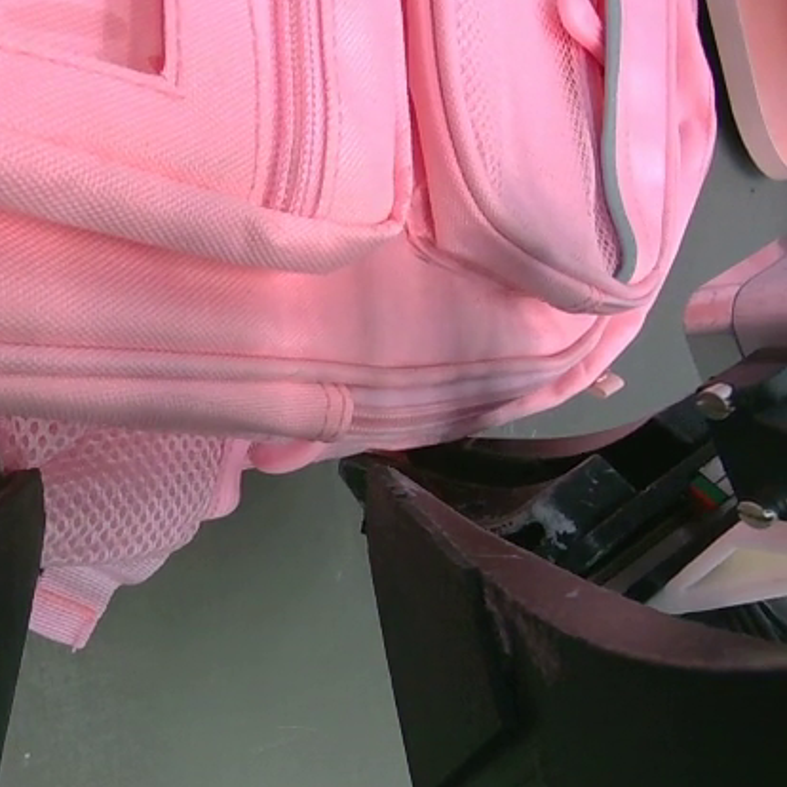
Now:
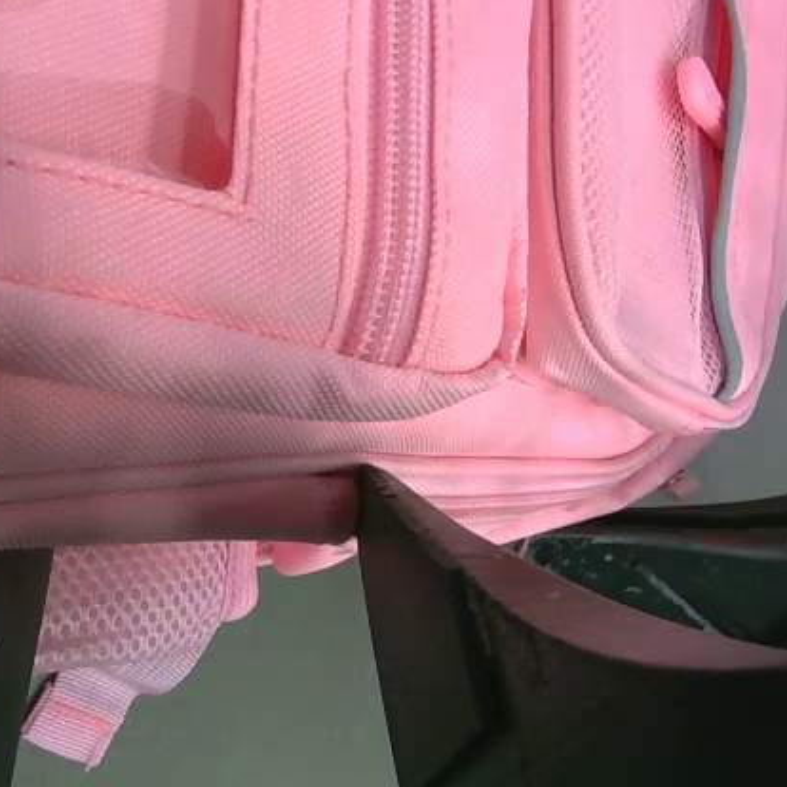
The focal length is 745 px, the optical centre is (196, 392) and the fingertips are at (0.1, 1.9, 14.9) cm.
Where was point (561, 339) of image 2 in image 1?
[461, 219]
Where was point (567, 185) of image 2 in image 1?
[448, 82]
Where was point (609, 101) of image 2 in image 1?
[483, 14]
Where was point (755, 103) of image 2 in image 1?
[635, 25]
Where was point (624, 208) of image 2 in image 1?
[505, 104]
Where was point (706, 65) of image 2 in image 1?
out of view
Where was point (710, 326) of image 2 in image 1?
[604, 216]
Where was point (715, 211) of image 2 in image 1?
[603, 120]
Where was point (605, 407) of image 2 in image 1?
[523, 296]
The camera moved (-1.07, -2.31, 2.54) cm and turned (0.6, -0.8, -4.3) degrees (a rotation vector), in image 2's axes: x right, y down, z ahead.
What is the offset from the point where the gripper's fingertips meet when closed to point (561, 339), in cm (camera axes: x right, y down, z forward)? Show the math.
In image 1: (461, 219)
Lens distortion: small
Corrected for the turn = (461, 219) rotated by (-0.6, 0.8, 4.3) degrees = (484, 247)
Parallax in y = 247 - 339 = -92 px
Pixels from centre = 247 - 392 = -145 px
Depth = (focal length * move down - pixels from centre * move ahead) / parallax = (745 * (-2.31) - (-145) * 2.54) / (-92) = (-1720.95 - (-368.3)) / (-92) = -1352.65 / (-92) = 14.7 cm
Right of the camera = (x - centre x) * depth / focal length = (561 - 196) * 14.7 / 745 = 7.2 cm
Down from the camera = (y - centre y) * depth / focal length = (339 - 392) * 14.7 / 745 = -1.0 cm
From the fingertips = (right, down, depth) - fingertips = (7.2, -1.0, 14.7) - (0.1, 1.9, 14.9) = (7.1, -2.9, -0.2) cm
Would the fingertips close on that exact spot? no
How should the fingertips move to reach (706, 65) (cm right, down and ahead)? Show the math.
In image 1: out of view, so can't triangulate
Estimated depth ~ 18.2 cm
Right of the camera ~ 12.7 cm
Down from the camera ~ -8.1 cm
From the fingertips = (right, down, depth) - fingertips = (12.7, -8.1, 18.2) - (0.1, 1.9, 14.9) = (12.6, -10.0, 3.3) cm
Would the fingertips close on that exact spot? no
